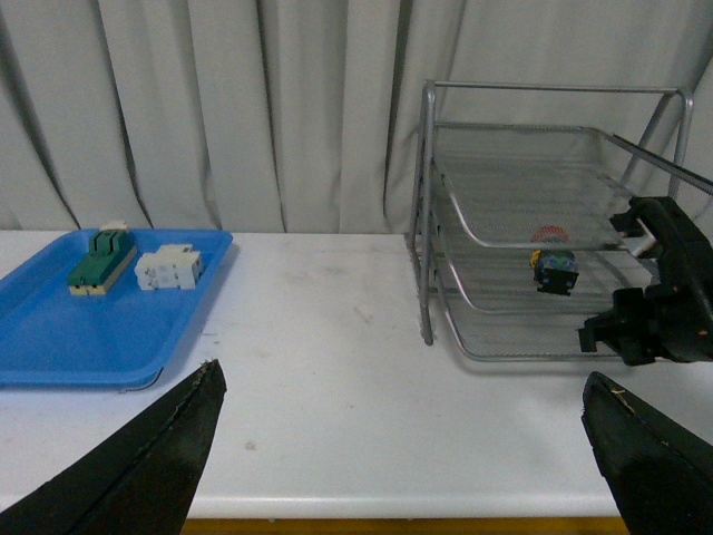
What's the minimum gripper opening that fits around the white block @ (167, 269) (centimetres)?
8.4 cm
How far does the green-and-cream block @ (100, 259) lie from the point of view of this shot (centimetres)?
60.9 cm
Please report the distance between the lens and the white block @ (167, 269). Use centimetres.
58.5 cm
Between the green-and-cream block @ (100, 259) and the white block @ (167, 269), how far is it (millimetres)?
107 mm
